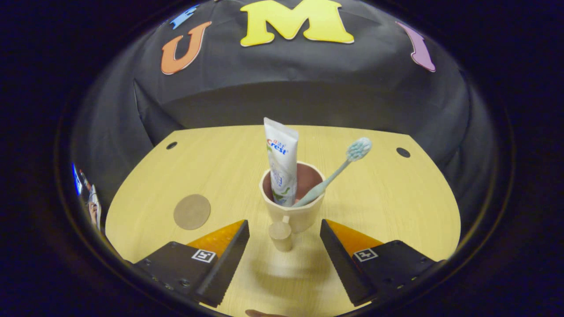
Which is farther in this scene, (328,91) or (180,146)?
(180,146)

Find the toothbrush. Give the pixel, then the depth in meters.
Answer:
(318,190), 0.137 meters

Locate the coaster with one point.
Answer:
(192, 211)

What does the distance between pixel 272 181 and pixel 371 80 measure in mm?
439

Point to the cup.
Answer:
[293,207]

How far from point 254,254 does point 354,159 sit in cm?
20.7

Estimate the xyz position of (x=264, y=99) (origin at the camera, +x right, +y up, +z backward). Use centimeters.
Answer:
(-6.3, 23.8, -42.0)

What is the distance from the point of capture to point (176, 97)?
41.9 centimetres

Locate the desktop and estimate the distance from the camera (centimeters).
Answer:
[387, 198], 22.9 centimeters

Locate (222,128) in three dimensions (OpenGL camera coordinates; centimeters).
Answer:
(-24.5, 15.4, -51.1)

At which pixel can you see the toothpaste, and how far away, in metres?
[280,161], 0.136 metres

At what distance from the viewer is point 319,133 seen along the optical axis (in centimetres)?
43.9

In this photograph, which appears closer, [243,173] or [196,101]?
[243,173]

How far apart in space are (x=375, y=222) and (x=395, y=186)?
125 millimetres

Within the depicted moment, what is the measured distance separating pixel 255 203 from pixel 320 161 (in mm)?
187

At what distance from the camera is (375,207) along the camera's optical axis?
218 mm

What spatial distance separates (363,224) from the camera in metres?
0.196

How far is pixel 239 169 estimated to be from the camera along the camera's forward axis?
1.062ft

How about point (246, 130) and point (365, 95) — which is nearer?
point (365, 95)

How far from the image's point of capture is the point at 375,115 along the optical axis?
393 mm

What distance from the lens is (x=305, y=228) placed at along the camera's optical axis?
0.622 ft

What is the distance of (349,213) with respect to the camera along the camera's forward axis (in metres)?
0.219
